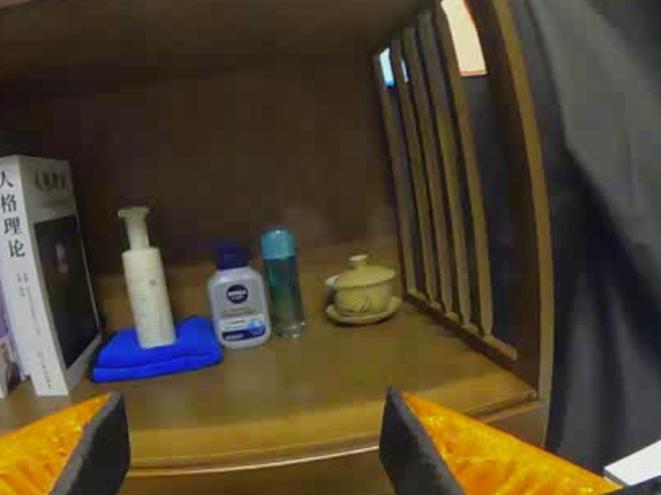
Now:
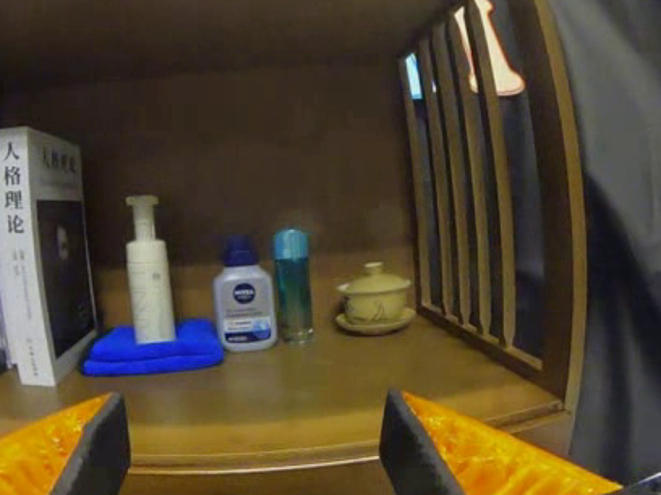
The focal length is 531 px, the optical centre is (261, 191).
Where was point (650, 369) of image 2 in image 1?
[639, 338]
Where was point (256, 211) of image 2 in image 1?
[243, 207]
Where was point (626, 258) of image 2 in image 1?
[608, 231]
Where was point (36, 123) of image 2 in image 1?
[25, 145]
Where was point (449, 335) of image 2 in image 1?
[433, 322]
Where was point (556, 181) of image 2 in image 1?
[521, 176]
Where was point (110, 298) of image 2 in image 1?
[111, 304]
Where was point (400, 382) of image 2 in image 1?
[393, 374]
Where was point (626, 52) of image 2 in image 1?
[600, 28]
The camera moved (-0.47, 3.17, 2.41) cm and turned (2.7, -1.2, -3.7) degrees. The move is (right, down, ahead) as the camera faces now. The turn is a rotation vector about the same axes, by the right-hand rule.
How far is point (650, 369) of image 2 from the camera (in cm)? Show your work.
Match in image 1: (639, 338)
Lens distortion: too large to triangulate
Depth ≈ 78.4 cm
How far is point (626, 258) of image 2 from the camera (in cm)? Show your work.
Match in image 1: (608, 231)
Lens distortion: too large to triangulate
Depth ≈ 87.1 cm
